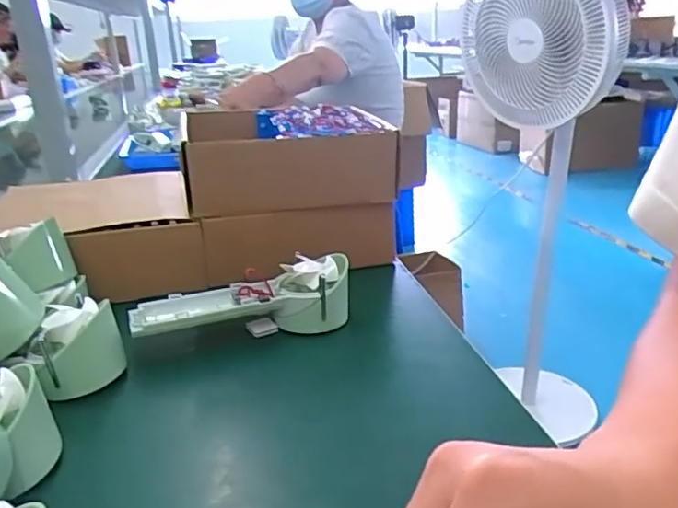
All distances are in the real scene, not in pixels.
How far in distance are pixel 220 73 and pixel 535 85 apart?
1.804 meters

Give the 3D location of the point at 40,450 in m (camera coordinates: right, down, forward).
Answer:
(-0.162, 0.106, 0.319)

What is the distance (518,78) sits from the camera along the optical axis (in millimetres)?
1195

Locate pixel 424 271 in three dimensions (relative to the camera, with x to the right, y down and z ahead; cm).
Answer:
(22.5, 4.7, 155.5)

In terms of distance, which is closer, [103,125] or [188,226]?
[188,226]

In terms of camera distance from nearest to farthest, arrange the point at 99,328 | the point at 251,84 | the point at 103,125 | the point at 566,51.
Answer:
the point at 99,328 < the point at 566,51 < the point at 251,84 < the point at 103,125

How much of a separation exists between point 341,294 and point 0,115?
2241 millimetres

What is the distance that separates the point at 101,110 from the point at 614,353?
2.252 m

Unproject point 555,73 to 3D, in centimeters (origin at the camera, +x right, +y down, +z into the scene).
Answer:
(43.0, -35.9, 116.8)

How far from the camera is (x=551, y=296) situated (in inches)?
109.21

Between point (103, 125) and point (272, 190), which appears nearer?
point (272, 190)

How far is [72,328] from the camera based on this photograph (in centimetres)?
39.9

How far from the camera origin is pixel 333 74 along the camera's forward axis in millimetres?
1650

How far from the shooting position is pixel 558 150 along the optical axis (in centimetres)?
143.0

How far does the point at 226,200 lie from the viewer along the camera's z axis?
53.5 centimetres

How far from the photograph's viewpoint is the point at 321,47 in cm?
154.5

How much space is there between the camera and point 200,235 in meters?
0.556

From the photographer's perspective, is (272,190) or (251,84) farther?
(251,84)

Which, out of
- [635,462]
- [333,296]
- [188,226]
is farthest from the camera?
[188,226]

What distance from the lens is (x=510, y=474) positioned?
15.7 centimetres

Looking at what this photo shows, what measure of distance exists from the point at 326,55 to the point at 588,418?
120.5 cm

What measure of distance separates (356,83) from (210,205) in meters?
1.369

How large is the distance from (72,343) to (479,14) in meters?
1.141
